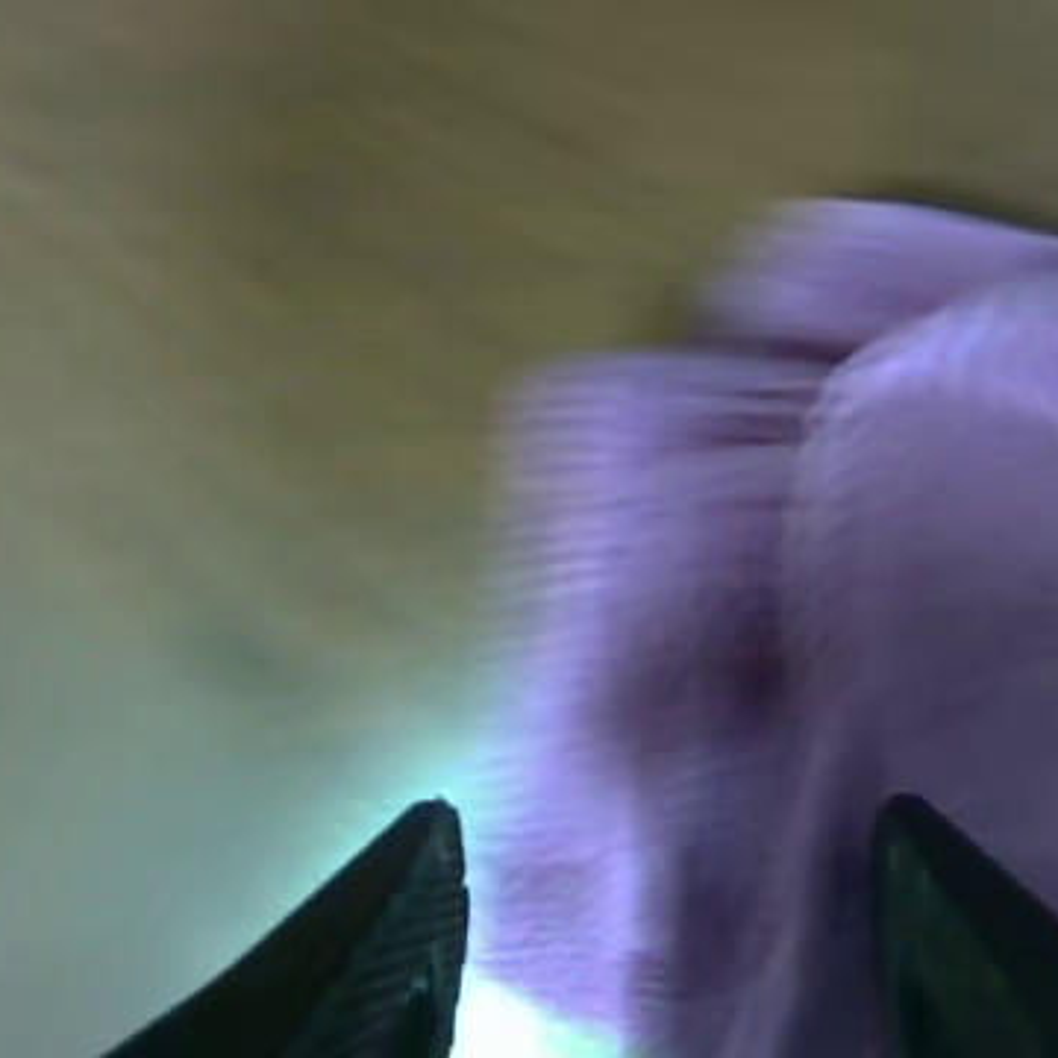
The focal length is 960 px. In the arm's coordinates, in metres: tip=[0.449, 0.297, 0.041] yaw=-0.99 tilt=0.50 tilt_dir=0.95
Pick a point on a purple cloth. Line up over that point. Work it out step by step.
Purple cloth: pixel (889, 571)
Where the gripper would land: (717, 772)
Error right in the picture ≈ 0.024 m
Error up in the picture ≈ 0.030 m
Picture right, in the arm's axes = (cos(yaw), sin(yaw)) = (cos(-0.99), sin(-0.99)) = (0.549, -0.836)
Picture up, in the arm's axes = (-sin(yaw), cos(yaw)) = (0.836, 0.549)
Move = error right * picture right + error up * picture up = 0.024 * (0.549, -0.836) + 0.030 * (0.836, 0.549) = (0.038, -0.004) m
Target = tip + move = (0.449, 0.297) + (0.038, -0.004) = (0.487, 0.293) m
Length of the move = sqrt(0.038^2 + (-0.004)^2) = 0.038 m
Lined up already (within 0.02 m)? 0.038 >= 0.02, so no
